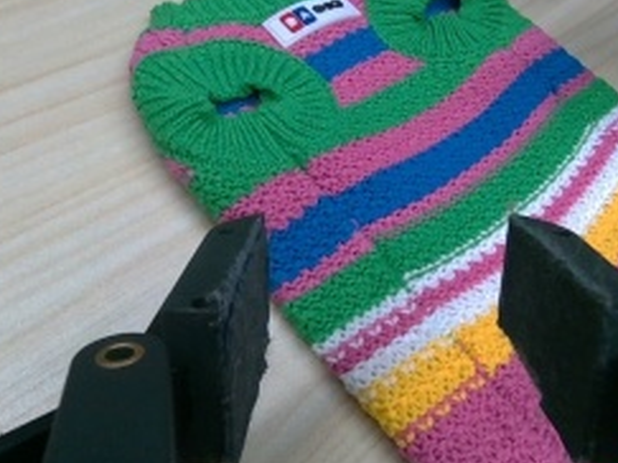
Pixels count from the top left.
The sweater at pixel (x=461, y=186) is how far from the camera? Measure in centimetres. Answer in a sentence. It's about 17.4 cm away.
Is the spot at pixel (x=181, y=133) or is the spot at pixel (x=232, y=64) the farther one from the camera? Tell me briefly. Probably the spot at pixel (x=232, y=64).
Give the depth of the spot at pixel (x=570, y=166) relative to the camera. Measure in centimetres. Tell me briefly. Maybe 18.5 cm.
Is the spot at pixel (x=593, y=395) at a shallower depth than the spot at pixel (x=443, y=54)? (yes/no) yes
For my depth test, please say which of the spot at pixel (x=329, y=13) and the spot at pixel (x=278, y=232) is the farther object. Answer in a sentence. The spot at pixel (x=329, y=13) is further.
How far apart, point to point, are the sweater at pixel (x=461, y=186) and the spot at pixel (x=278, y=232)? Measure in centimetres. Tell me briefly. Around 6.2 cm, point to point.
